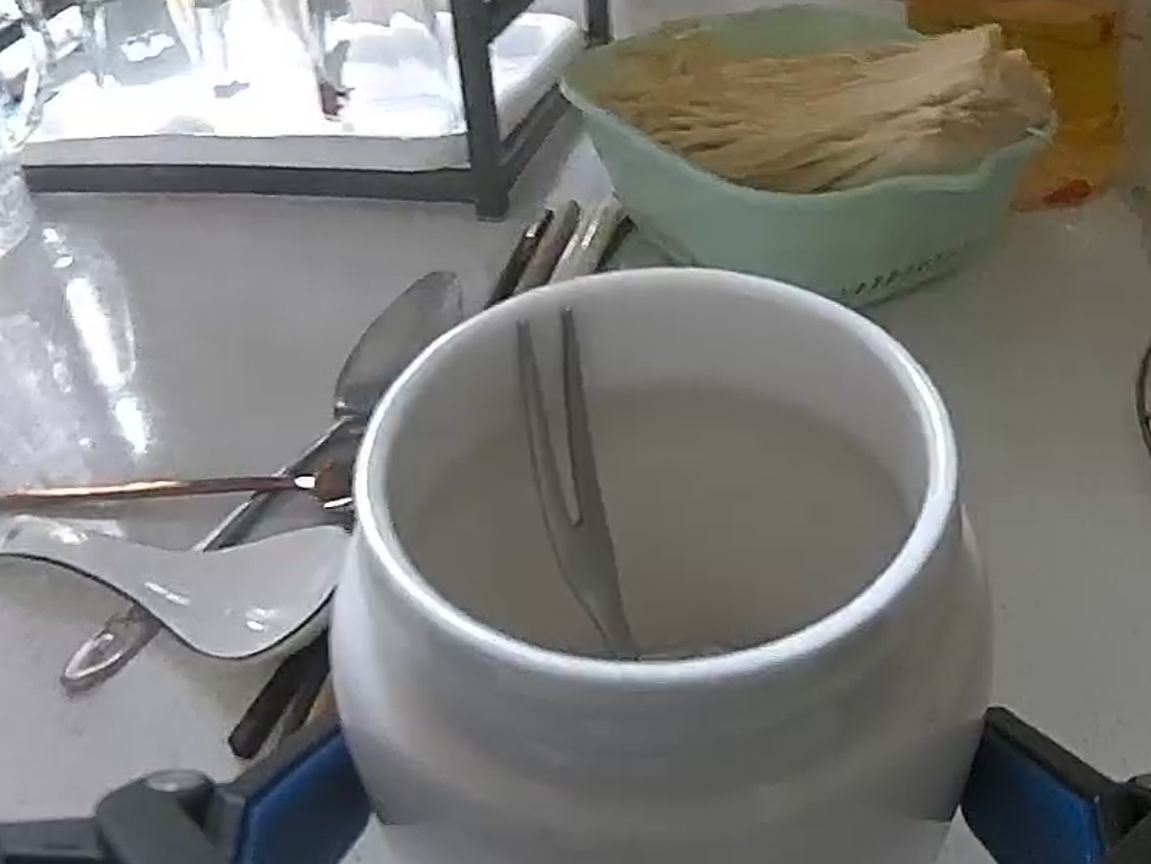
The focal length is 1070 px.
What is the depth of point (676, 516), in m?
0.141
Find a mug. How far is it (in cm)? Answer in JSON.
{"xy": [660, 678], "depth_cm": 8.3}
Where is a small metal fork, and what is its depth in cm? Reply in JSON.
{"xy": [589, 546], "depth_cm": 13.9}
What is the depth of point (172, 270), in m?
0.378
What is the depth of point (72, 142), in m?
0.434
